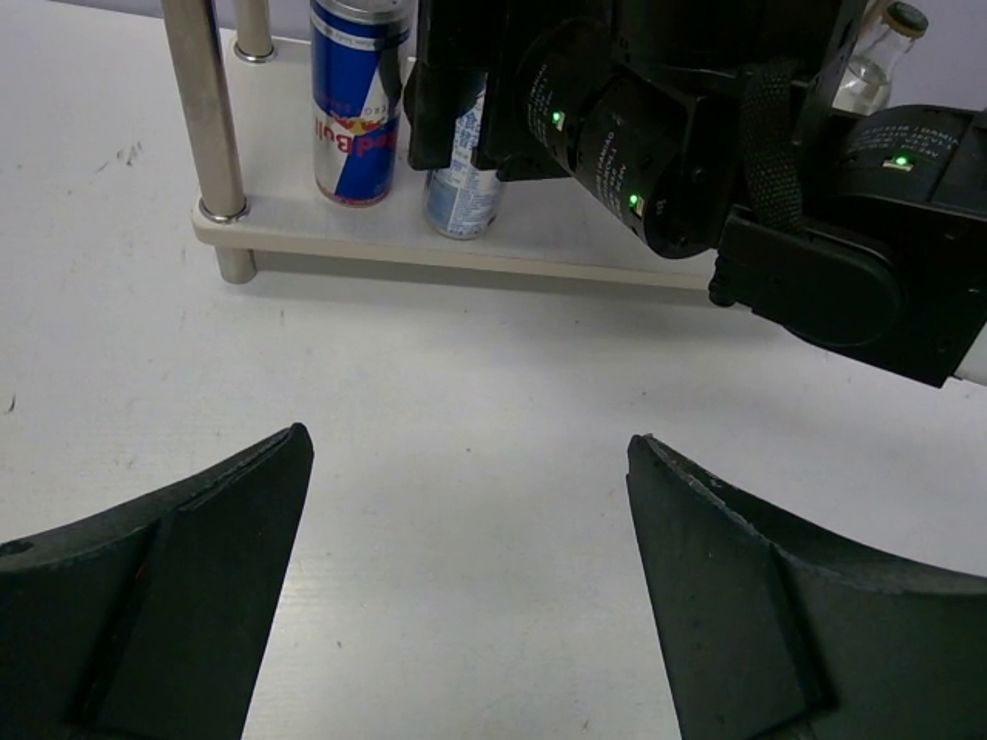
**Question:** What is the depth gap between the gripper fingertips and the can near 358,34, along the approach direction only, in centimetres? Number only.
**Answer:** 24.2

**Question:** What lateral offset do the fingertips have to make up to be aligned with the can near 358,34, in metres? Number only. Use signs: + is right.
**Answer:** -0.064

